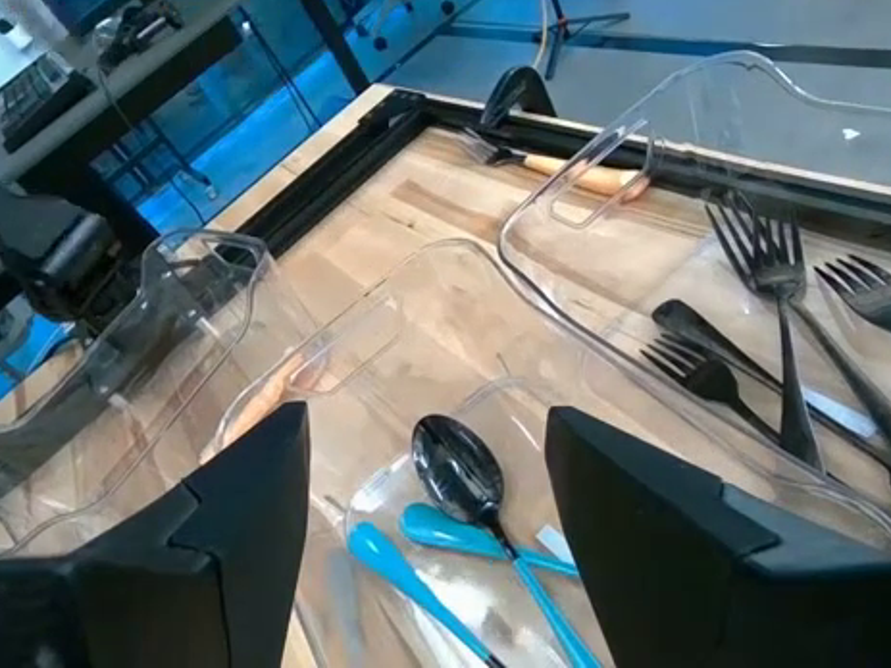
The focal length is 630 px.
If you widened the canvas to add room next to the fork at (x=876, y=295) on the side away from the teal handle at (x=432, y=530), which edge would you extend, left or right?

right

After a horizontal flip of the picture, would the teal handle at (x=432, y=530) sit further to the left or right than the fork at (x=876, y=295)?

right

